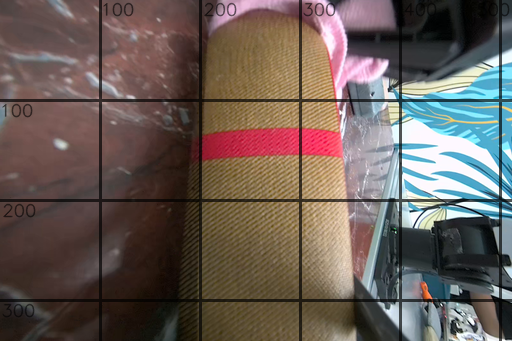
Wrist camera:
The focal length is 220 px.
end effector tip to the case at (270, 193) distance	1.7 inches.
